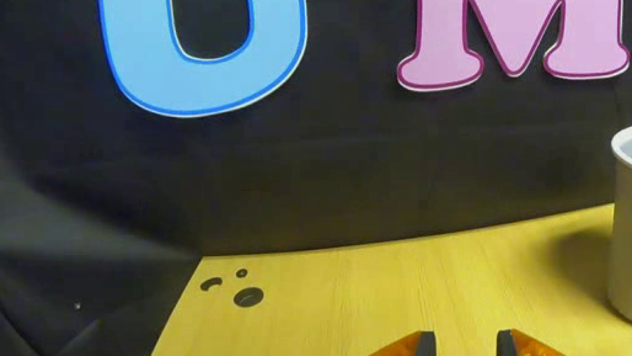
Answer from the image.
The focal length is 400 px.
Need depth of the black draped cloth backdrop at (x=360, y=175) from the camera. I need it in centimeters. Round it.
55 cm
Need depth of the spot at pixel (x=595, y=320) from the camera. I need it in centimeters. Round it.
34 cm
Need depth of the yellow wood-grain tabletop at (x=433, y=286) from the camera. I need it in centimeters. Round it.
50 cm
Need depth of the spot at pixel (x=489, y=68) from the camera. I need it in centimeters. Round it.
44 cm
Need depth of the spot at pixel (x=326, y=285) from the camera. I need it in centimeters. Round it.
56 cm
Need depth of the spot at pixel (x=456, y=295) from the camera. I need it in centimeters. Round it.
47 cm
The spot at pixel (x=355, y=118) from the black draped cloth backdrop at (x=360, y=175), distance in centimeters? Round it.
10 cm
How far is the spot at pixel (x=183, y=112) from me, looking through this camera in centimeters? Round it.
50 cm
